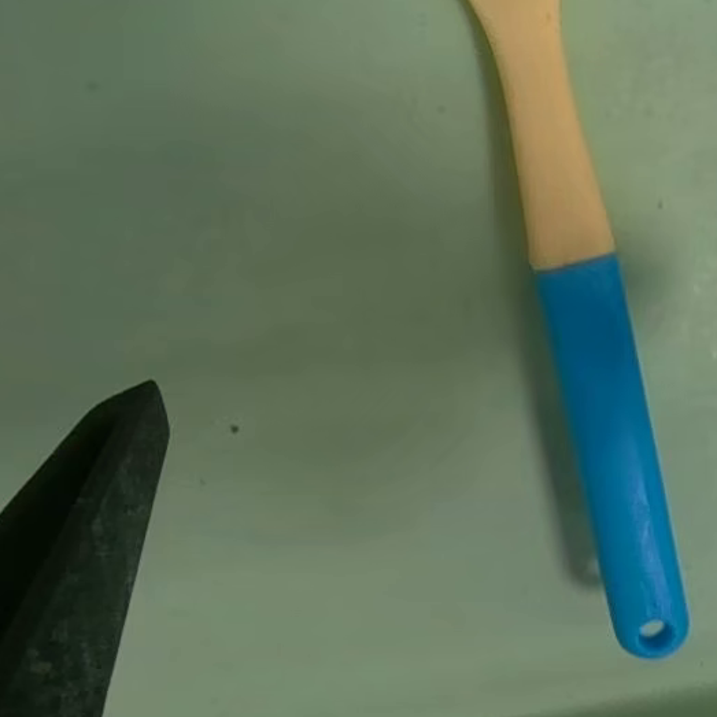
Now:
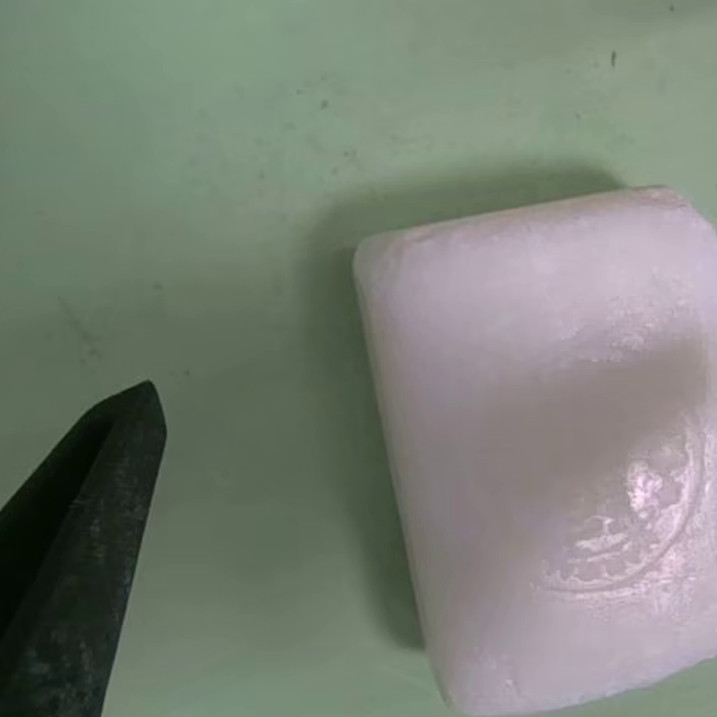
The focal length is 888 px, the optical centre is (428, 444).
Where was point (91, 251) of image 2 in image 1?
[590, 72]
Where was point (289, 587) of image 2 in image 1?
[714, 434]
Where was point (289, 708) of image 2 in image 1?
[689, 550]
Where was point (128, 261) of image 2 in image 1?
[625, 85]
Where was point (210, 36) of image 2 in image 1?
out of view
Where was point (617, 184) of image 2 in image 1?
out of view
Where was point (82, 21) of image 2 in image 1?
out of view
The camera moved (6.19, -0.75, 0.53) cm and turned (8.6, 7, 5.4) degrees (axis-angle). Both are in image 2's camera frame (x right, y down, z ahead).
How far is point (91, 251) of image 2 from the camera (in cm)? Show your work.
Match in image 1: (590, 72)
Lens distortion: small
Without the rotation = (590, 72) rotated by (-8.6, -7, -5.4) degrees = (447, 216)
Parallax in x = 447 - 91 = 356 px
Pixels from centre = 447 - 428 = 19 px
Depth = (focal length * move right - pixels from centre * move ahead) / parallax = (888 * 6.19 - 19 * 0.53) / 356 = (5496.72 - 10.07) / 356 = 5486.65 / 356 = 15.4 cm
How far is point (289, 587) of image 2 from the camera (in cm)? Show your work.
Match in image 1: (714, 434)
Lens distortion: small
Without the rotation = (714, 434) rotated by (-8.6, -7, -5.4) degrees = (604, 545)
Parallax in x = 604 - 289 = 315 px
Pixels from centre = 604 - 428 = 176 px
Depth = (focal length * move right - pixels from centre * move ahead) / parallax = (888 * 6.19 - 176 * 0.53) / 315 = (5496.72 - 93.28) / 315 = 5403.44 / 315 = 17.2 cm
